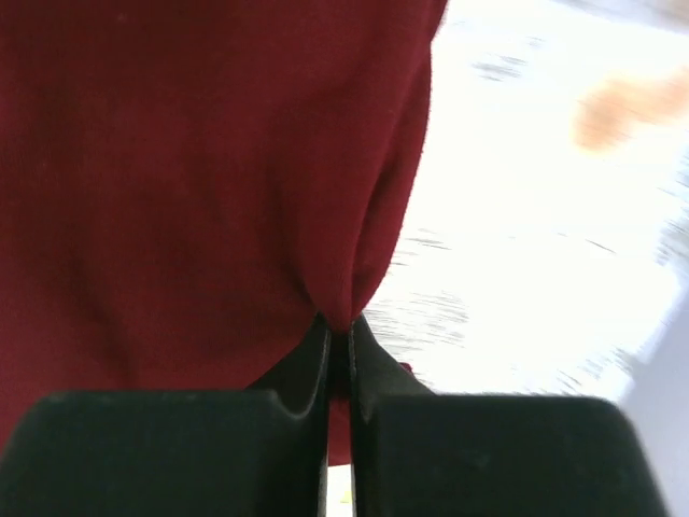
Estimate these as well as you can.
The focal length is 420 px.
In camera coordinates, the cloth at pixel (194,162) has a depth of 13.8 centimetres.
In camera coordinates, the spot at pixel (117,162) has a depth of 13.5 centimetres.
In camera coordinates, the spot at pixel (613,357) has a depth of 28.7 centimetres.
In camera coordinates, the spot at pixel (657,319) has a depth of 28.2 centimetres.
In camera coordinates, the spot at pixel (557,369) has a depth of 27.3 centimetres.
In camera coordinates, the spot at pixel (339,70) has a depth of 13.4 centimetres.
